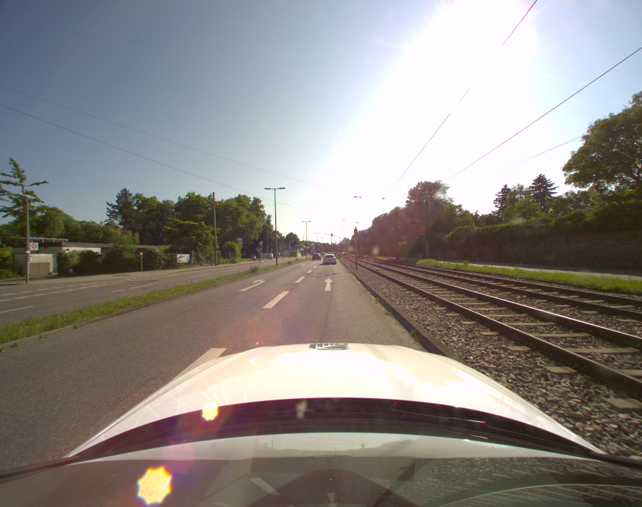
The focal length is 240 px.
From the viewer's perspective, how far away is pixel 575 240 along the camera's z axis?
14631mm

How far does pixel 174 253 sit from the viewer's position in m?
29.9

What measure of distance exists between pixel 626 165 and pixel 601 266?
5.48 meters

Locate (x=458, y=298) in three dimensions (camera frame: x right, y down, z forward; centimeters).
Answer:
(406, 141, 734)

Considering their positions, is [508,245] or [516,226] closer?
[516,226]

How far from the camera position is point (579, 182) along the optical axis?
1341 centimetres

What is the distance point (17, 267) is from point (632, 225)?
45.9 meters

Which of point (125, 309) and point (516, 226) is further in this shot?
point (516, 226)

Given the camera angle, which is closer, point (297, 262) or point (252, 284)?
point (252, 284)

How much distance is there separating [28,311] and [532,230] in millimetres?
26173

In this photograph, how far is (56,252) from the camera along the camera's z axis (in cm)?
2703

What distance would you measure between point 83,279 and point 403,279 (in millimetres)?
24640

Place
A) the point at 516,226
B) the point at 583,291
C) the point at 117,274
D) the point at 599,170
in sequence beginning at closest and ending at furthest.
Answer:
the point at 583,291 < the point at 599,170 < the point at 516,226 < the point at 117,274

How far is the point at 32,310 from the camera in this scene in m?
7.54

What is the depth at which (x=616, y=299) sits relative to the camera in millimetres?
6449

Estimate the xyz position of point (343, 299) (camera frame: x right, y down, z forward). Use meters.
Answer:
(0.59, 1.53, 7.89)

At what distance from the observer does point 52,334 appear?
182 inches

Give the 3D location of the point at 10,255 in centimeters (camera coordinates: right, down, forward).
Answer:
(-2981, 32, 2273)

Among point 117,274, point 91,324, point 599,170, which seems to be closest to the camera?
point 91,324

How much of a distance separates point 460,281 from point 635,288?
4989mm

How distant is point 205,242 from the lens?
34.1 m

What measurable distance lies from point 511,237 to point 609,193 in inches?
258

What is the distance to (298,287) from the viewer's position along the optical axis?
10791mm
